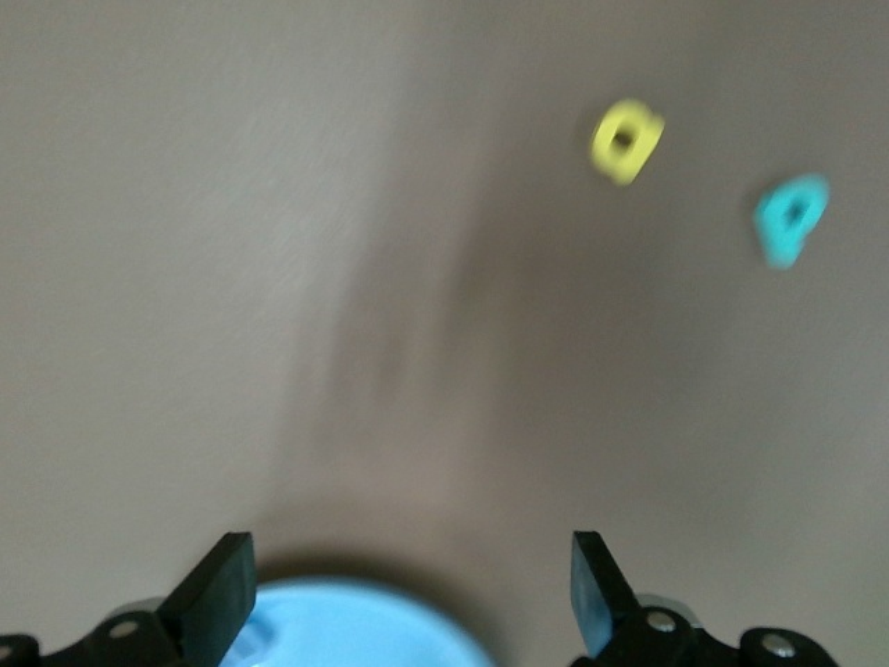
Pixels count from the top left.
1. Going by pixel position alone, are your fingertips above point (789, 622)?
Yes
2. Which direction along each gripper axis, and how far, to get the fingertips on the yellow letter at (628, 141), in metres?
0.086 m right, 0.140 m up, 0.075 m forward
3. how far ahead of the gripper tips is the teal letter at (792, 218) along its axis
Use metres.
0.086 m
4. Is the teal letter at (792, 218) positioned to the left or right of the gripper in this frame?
Right
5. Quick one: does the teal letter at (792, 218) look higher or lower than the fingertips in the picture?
Higher
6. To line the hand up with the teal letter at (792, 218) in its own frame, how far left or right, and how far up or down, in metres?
0.165 m right, 0.109 m up
